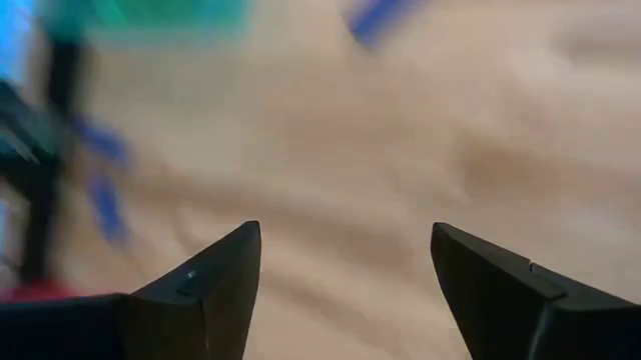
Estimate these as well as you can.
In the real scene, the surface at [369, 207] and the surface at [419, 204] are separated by 3.9 cm, point to point.
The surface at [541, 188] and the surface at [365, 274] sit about 14.0 cm from each other.
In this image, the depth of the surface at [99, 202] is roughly 39.5 cm.
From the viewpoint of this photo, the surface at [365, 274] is 26.0 cm away.
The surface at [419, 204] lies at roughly 24.4 cm from the camera.
